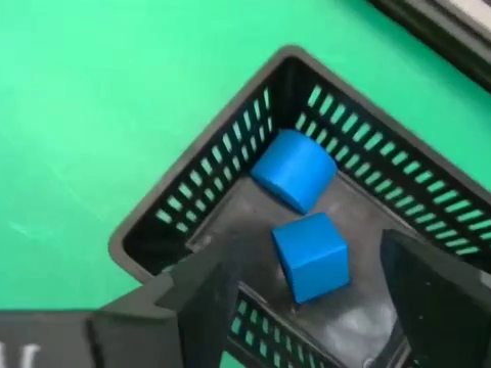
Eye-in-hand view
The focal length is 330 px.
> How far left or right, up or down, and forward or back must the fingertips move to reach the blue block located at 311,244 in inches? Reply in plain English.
It's 0.2 inches to the right, 1.1 inches down and 1.8 inches forward.
